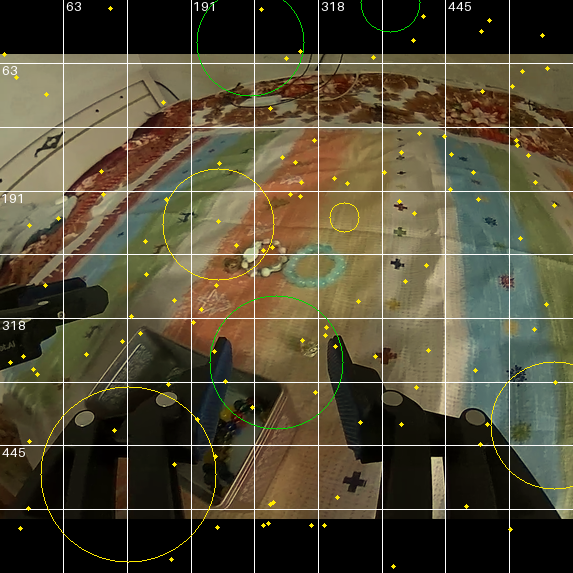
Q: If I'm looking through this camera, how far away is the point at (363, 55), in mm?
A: roughly 715 millimetres
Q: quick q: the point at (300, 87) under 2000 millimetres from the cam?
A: yes
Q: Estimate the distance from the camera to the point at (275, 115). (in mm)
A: roughly 757 millimetres
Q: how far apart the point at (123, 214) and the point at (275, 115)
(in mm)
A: roughly 543 millimetres
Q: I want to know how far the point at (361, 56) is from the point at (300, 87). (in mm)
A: roughly 255 millimetres
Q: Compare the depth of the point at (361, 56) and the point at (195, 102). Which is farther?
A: the point at (195, 102)
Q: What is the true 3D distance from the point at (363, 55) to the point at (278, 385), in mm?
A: roughly 1055 millimetres
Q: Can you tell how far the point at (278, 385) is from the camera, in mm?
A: roughly 166 millimetres
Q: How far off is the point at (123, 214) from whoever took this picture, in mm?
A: roughly 510 millimetres
